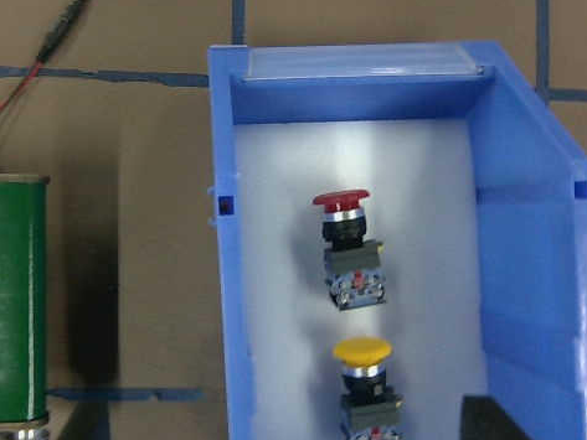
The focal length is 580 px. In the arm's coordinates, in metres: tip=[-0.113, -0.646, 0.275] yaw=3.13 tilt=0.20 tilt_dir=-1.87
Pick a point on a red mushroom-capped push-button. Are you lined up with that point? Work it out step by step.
Red mushroom-capped push-button: pixel (334, 201)
Where the gripper would land: (248, 337)
Error right in the image ≈ 0.062 m
Error up in the image ≈ 0.076 m
Image right, in the arm's axes = (cos(yaw), sin(yaw)) = (cos(3.13), sin(3.13)) = (-1.000, 0.012)
Image up, in the arm's axes = (-sin(yaw), cos(yaw)) = (-0.012, -1.000)
Move = error right * image right + error up * image up = 0.062 * (-1.000, 0.012) + 0.076 * (-0.012, -1.000) = (-0.063, -0.075) m
Goal = tip + move = (-0.113, -0.646) + (-0.063, -0.075) = (-0.176, -0.721) m
Distance to move = sqrt((-0.063)^2 + (-0.075)^2) = 0.098 m
Lined up (within 0.02 m)? 0.098 >= 0.02, so no
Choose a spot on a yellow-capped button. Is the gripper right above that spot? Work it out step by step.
Yellow-capped button: pixel (362, 352)
Where the gripper would land: (248, 337)
Error right in the image ≈ 0.079 m
Error up in the image ≈ -0.024 m
Image right, in the arm's axes = (cos(yaw), sin(yaw)) = (cos(3.13), sin(3.13)) = (-1.000, 0.012)
Image up, in the arm's axes = (-sin(yaw), cos(yaw)) = (-0.012, -1.000)
Move = error right * image right + error up * image up = 0.079 * (-1.000, 0.012) + (-0.024) * (-0.012, -1.000) = (-0.079, 0.025) m
Goal = tip + move = (-0.113, -0.646) + (-0.079, 0.025) = (-0.192, -0.621) m
Distance to move = sqrt((-0.079)^2 + 0.025^2) = 0.083 m
Lined up (within 0.02 m)? 0.083 >= 0.02, so no
